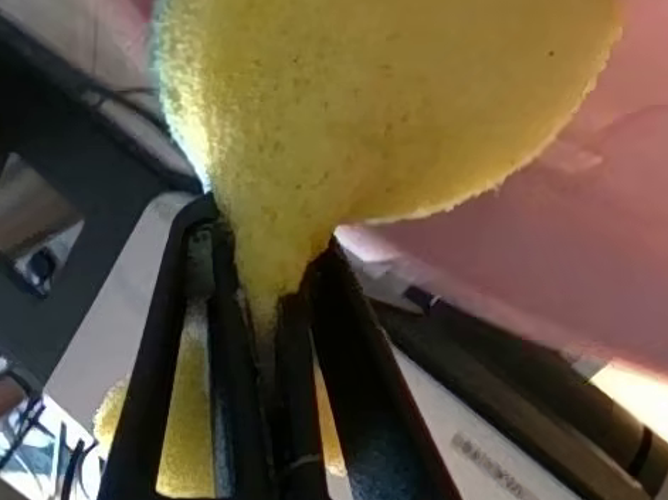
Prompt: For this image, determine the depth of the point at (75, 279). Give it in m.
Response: 0.42 m

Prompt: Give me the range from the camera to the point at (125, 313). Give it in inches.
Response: 16 in

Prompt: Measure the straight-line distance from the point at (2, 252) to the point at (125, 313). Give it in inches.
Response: 3 in

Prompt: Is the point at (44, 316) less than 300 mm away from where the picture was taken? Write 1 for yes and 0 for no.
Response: 0

